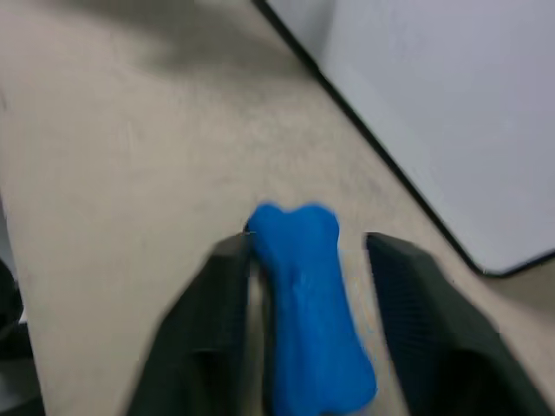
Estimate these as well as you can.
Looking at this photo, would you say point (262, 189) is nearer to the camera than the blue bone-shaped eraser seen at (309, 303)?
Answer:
no
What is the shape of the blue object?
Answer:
It is elongated, with a notched end resembling that of a bone.
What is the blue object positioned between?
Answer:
The two dark gripper fingers.
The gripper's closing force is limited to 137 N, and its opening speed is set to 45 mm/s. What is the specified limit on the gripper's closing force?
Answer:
137 N.
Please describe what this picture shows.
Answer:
The picture shows a blue object between two dark gripper fingers above a beige surface, with a white, dark-edged panel at the upper right.
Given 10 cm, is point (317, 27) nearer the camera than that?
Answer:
no
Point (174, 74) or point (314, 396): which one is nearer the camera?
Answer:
point (314, 396)
